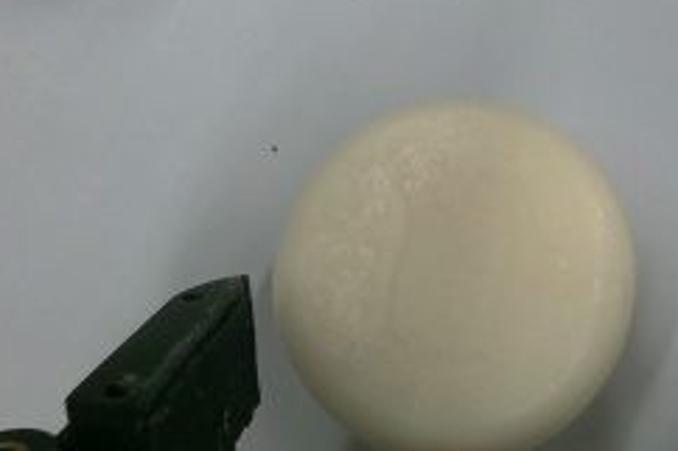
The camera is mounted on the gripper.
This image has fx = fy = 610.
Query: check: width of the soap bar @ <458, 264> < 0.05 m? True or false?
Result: False
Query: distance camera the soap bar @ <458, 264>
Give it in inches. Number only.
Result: 4.1
